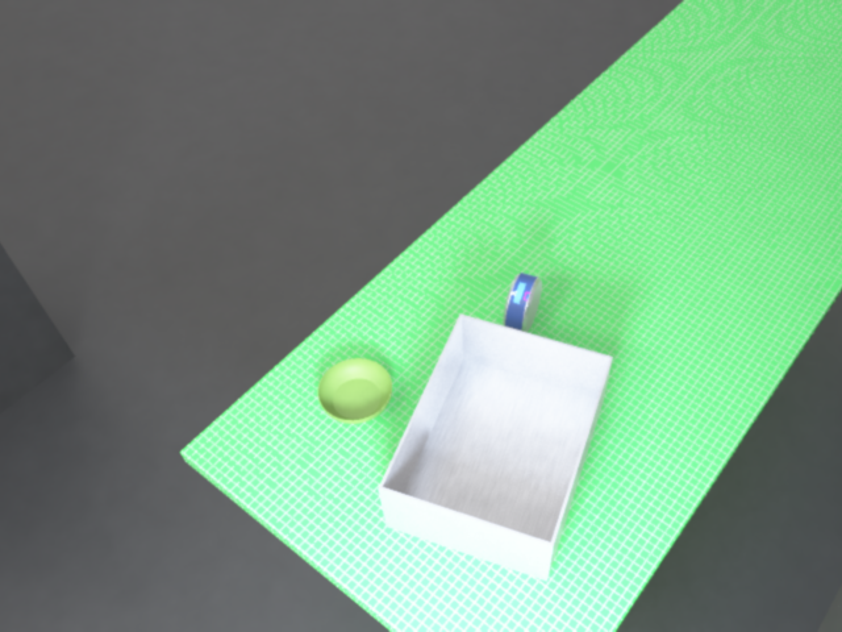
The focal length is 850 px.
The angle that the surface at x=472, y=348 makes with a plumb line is 0°.
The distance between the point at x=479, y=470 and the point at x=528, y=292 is 25.7 cm.
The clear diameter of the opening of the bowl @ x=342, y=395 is 9.9 cm.
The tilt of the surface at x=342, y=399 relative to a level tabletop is 0°.
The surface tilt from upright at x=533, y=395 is 90°.
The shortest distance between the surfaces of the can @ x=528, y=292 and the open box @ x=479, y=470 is 5.2 cm.
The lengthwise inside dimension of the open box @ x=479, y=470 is 26.5 cm.
